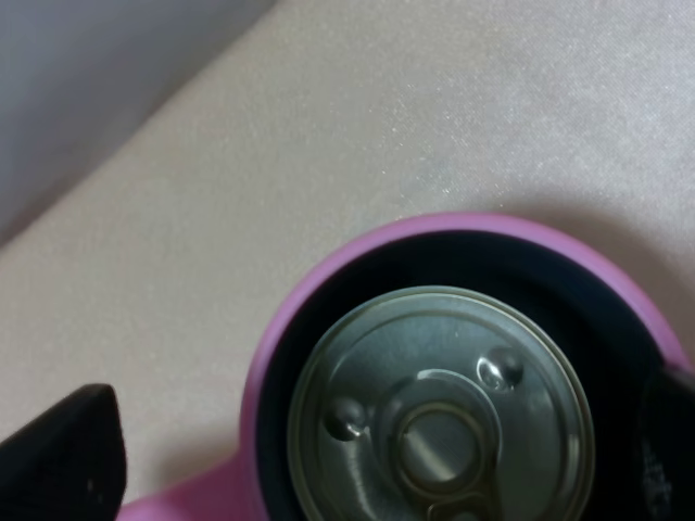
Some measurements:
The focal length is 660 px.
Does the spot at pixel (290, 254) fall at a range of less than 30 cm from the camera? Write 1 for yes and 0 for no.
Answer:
1
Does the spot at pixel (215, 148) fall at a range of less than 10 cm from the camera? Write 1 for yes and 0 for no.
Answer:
0
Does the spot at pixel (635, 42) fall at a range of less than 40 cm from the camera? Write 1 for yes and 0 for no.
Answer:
1
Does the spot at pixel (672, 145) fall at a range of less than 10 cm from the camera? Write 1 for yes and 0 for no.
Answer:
0
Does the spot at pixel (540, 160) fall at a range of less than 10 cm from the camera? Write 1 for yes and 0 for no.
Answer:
0
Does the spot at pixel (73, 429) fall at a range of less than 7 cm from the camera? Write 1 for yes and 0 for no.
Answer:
0
